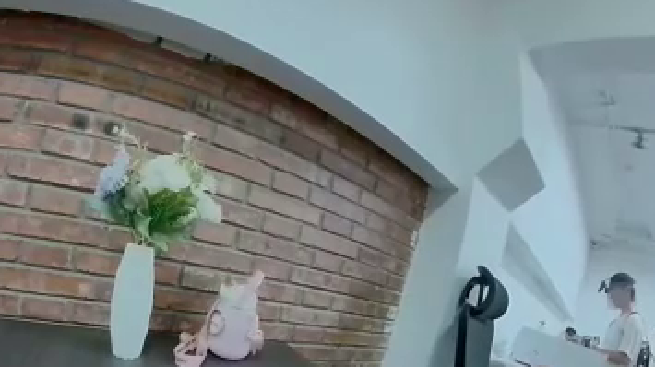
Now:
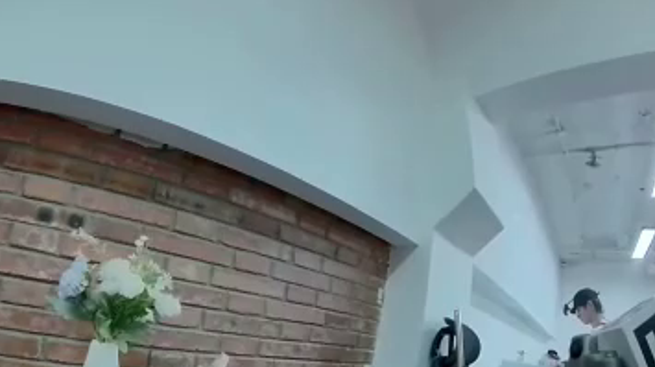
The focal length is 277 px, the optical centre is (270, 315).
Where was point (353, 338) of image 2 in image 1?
[383, 277]
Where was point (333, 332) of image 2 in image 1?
[364, 268]
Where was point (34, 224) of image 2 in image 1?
[67, 130]
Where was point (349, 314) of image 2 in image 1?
[382, 252]
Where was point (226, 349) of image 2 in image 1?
[259, 269]
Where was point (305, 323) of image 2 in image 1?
[338, 255]
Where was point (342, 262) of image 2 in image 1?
[379, 197]
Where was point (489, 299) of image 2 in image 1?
[519, 264]
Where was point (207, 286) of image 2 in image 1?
[243, 204]
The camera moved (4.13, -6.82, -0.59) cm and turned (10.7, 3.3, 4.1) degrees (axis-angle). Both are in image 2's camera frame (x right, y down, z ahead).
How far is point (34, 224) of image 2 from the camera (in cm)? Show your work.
In image 1: (67, 130)
Lens distortion: too large to triangulate
Estimated depth ≈ 47.8 cm
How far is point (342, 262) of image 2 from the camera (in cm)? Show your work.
In image 1: (379, 197)
Lens distortion: too large to triangulate
Estimated depth ≈ 94.6 cm
